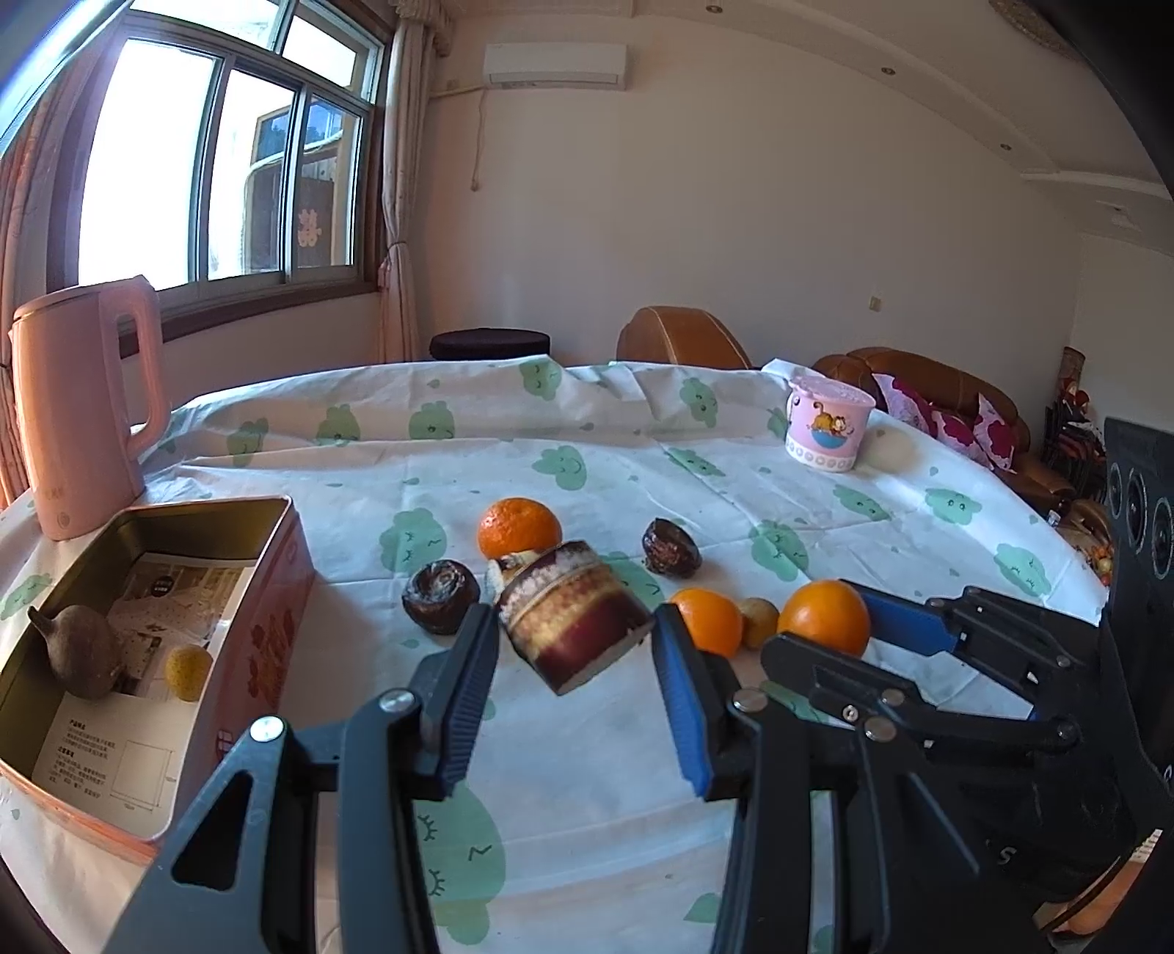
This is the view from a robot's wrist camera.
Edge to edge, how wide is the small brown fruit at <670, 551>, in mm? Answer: about 36 mm
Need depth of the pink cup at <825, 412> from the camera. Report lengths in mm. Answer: about 401 mm
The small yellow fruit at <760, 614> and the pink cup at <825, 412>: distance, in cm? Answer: about 30.2 cm
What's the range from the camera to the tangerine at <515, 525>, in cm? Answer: about 23.7 cm
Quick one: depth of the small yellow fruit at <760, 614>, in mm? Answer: about 198 mm
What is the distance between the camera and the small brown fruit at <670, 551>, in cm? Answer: about 24.0 cm
